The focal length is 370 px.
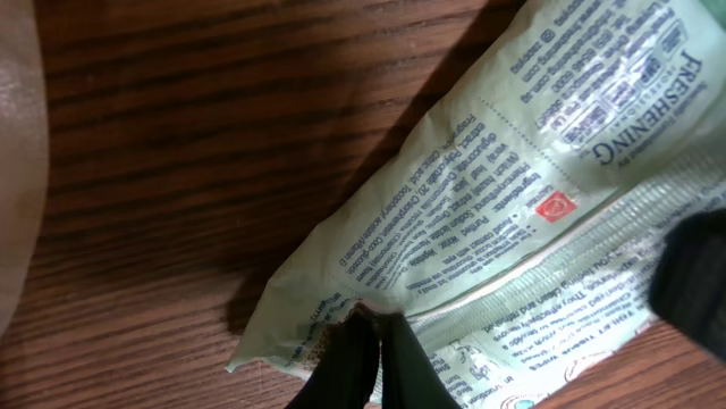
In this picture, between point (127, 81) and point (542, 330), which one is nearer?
point (127, 81)

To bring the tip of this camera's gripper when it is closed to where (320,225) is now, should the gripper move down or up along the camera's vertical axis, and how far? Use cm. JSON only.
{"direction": "up", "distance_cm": 2.9}

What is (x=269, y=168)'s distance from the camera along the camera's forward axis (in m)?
0.083

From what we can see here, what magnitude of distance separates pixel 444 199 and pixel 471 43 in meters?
0.035

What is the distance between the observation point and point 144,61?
7.0 cm

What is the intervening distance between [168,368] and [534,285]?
99mm

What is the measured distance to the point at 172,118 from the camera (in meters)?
0.075

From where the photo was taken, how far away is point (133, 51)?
0.069 m

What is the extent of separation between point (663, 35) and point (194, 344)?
124 mm

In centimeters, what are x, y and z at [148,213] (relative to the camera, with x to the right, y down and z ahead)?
(-4.9, 0.2, 8.2)

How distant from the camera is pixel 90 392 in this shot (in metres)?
0.100

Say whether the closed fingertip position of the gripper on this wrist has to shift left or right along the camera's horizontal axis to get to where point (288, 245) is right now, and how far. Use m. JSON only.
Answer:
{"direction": "left", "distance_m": 0.018}

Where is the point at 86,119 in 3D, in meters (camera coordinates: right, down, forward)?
(-0.055, -0.017, 0.072)

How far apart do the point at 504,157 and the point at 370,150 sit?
30 mm

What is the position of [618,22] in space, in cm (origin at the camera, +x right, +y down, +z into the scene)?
(4.4, -3.2, 6.4)

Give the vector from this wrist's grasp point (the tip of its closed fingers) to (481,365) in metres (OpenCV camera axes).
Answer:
(0.032, 0.008, 0.001)

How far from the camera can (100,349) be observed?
0.310ft

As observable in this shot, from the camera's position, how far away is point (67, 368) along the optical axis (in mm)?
95

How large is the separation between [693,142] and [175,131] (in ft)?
0.339

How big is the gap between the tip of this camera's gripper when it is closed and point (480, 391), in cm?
3.7

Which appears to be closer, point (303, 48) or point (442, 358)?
point (303, 48)

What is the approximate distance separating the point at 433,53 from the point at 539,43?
2.2 centimetres

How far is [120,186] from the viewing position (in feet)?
0.258

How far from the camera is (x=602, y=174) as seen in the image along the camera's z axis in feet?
0.240

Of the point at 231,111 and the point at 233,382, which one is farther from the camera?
the point at 233,382
